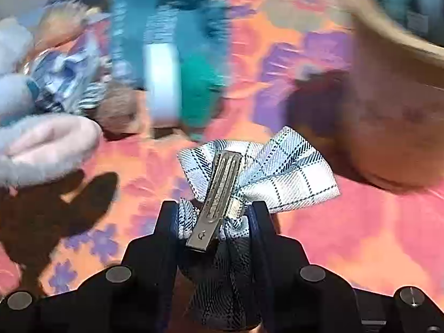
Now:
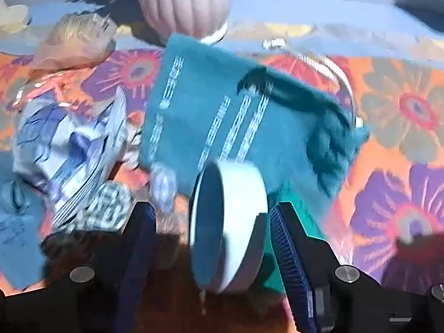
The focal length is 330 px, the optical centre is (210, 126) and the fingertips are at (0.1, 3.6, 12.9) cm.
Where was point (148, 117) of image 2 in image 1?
[111, 43]
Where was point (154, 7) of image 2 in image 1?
out of view
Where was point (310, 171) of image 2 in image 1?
[206, 42]
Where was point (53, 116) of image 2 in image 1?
[50, 57]
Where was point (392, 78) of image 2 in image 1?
out of view
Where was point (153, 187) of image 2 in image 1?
[115, 69]
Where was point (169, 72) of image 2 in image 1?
[116, 12]
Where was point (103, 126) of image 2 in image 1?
[83, 53]
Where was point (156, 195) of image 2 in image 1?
[117, 73]
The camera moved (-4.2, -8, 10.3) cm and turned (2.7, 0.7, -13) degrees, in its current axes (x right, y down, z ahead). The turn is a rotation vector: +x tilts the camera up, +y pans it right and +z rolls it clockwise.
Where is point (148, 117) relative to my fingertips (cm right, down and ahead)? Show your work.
Same point in image 1: (111, 43)
Lens distortion: too large to triangulate
Depth by eye ≈ 20.0 cm
Right of the camera = (x - centre x) * depth / focal length = (148 - 210) * 20.0 / 330 = -3.8 cm
Down from the camera = (y - centre y) * depth / focal length = (117 - 126) * 20.0 / 330 = -0.5 cm
From the fingertips = (right, down, depth) - fingertips = (-3.8, -0.5, 20.0) - (0.1, 3.6, 12.9) = (-3.9, -4.1, 7.1) cm
Between the fingers? no
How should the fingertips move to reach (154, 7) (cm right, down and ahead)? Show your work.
Same point in image 1: out of view, so can't triangulate
Depth by eye ≈ 28.5 cm
Right of the camera ≈ -5.1 cm
Down from the camera ≈ -10.9 cm
From the fingertips = (right, down, depth) - fingertips = (-5.1, -10.9, 28.5) - (0.1, 3.6, 12.9) = (-5.2, -14.5, 15.6) cm
Between the fingers? no
